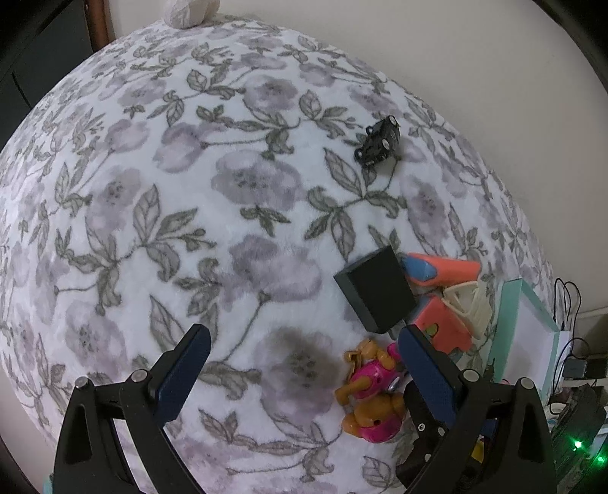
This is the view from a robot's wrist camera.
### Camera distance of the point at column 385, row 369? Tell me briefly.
0.138 metres or so.

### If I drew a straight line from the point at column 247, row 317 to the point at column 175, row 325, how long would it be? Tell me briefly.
About 0.052 metres, straight-line.

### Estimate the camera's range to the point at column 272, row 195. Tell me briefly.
Maybe 0.176 metres.

